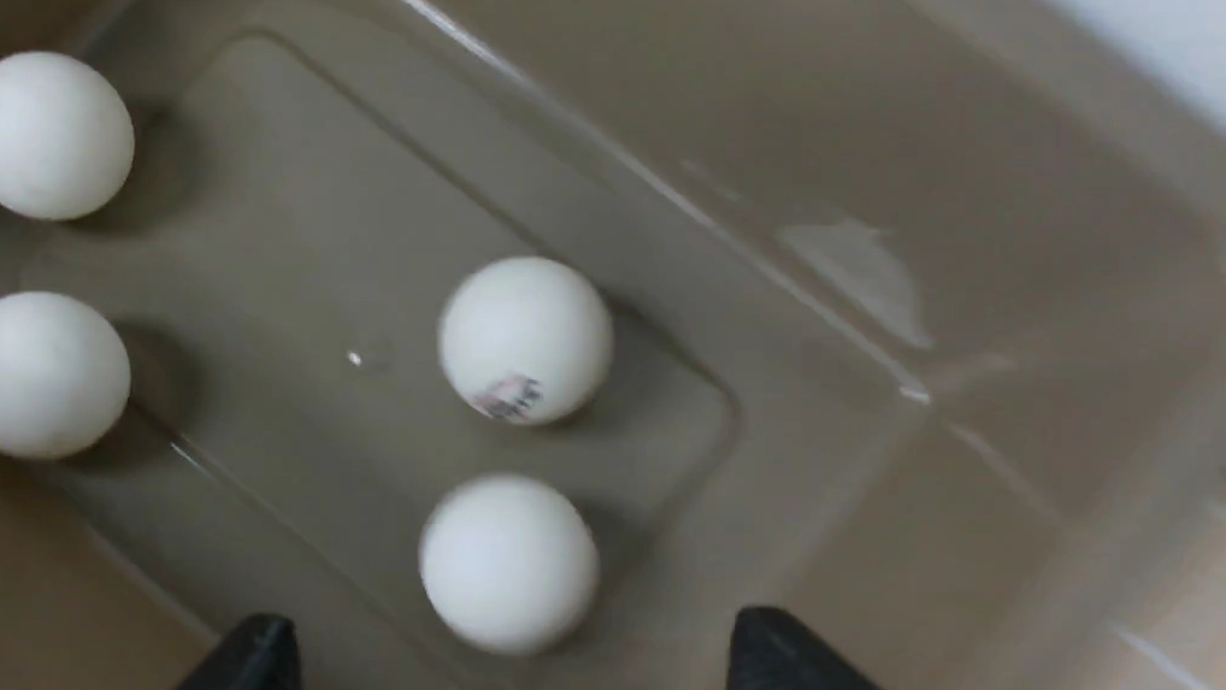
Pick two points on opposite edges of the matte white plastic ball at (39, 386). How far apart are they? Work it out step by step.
Physical size ≈ 3.9 cm
Opposite edges: (39, 292), (39, 459)
Size in pixels = 459 - 292 = 167 px
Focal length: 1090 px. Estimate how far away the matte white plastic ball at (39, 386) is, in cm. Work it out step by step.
Depth = focal length × physical size / size in pixels = 1090 × 3.9 / 167 = 25.5 cm
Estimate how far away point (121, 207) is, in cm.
29.3
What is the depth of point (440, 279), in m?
0.288
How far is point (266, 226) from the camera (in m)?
0.292
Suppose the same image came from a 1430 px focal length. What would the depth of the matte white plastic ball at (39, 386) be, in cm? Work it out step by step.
Depth = focal length × physical size / size in pixels = 1430 × 3.9 / 167 = 33.4 cm
